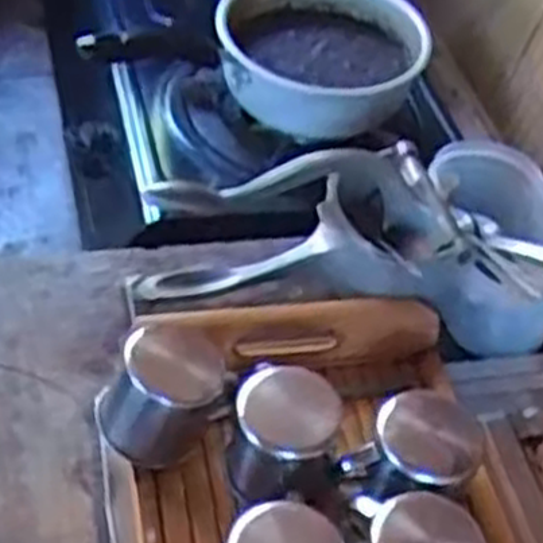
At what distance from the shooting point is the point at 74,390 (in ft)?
2.334

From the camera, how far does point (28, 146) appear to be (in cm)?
101.4

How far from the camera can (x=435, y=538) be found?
0.564 m

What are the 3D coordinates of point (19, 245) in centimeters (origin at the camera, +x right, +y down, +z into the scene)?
(-23.5, -2.4, 94.5)

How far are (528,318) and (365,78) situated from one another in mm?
310

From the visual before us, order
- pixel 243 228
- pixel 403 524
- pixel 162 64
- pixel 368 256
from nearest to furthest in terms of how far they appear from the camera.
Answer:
pixel 403 524 < pixel 368 256 < pixel 243 228 < pixel 162 64

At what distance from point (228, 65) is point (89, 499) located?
1.397 ft

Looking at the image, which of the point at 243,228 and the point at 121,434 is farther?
the point at 243,228

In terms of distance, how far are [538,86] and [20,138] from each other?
53.7cm

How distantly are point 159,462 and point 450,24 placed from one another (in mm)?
790

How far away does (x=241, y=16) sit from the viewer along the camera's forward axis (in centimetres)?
95.5

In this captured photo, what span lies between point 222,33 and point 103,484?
45.0cm

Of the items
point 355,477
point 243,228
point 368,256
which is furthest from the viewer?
point 243,228

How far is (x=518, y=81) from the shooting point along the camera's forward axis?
3.496 ft

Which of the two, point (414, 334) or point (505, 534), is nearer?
point (505, 534)

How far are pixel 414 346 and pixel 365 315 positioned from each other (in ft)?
0.141

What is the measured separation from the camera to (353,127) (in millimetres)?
901

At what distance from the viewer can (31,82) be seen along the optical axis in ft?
3.682

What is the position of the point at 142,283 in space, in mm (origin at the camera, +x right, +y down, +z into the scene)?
(-93, 8, 728)

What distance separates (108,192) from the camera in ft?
3.174

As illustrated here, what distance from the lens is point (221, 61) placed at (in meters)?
0.906

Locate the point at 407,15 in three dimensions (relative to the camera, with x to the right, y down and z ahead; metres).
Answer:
(0.130, -0.244, 0.946)

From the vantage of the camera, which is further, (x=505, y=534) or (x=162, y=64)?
(x=162, y=64)
